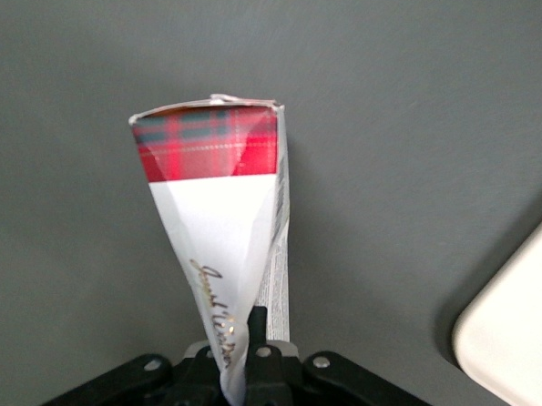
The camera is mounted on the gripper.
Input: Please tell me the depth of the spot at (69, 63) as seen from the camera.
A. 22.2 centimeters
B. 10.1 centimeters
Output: A. 22.2 centimeters
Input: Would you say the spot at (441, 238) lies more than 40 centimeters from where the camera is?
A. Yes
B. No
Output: B. No
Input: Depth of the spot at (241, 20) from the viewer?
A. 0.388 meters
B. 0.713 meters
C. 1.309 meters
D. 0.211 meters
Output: D. 0.211 meters
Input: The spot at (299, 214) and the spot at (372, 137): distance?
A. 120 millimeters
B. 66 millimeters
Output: B. 66 millimeters
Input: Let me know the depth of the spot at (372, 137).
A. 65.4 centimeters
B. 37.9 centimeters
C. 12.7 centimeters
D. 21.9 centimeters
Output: D. 21.9 centimeters
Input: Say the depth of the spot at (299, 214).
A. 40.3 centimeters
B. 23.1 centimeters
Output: B. 23.1 centimeters
